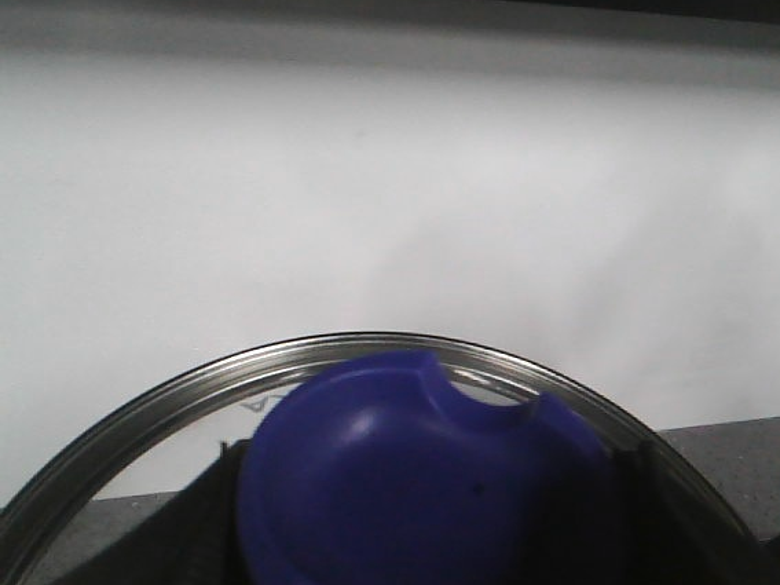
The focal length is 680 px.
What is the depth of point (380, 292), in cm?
36.7
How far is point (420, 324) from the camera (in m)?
0.389
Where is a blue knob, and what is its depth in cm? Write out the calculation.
Position in the image: (420, 518)
Opposite edges: (238, 503), (621, 503)
Size in pixels = 621 - 238 = 383 px
Physical size ≈ 5.3 cm
Depth = focal length * physical size / size in pixels = 680 * 5.3 / 383 = 9.4 cm
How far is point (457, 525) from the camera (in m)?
0.099
